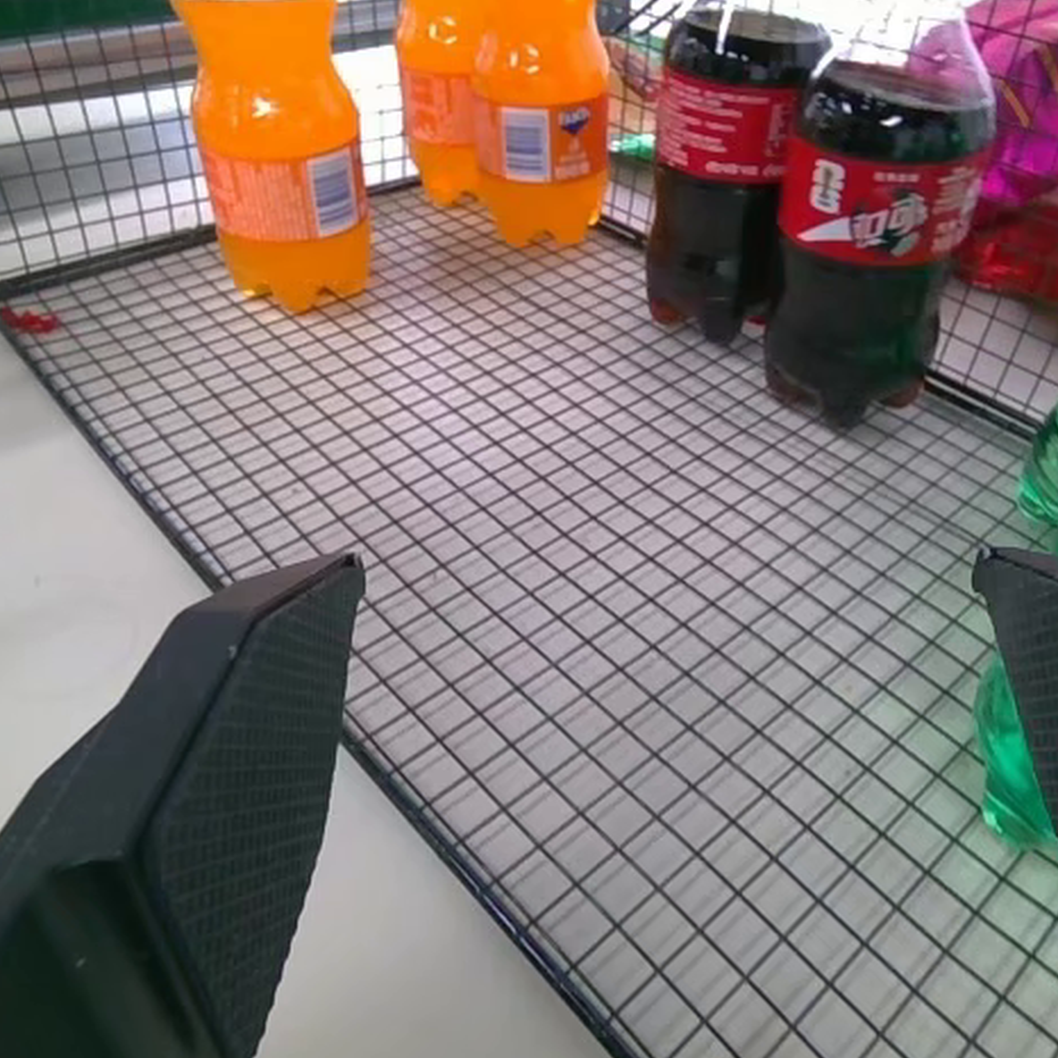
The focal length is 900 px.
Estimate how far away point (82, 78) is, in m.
0.440
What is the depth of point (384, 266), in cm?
41.9
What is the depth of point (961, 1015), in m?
0.185
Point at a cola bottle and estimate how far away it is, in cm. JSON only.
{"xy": [897, 112], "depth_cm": 26.1}
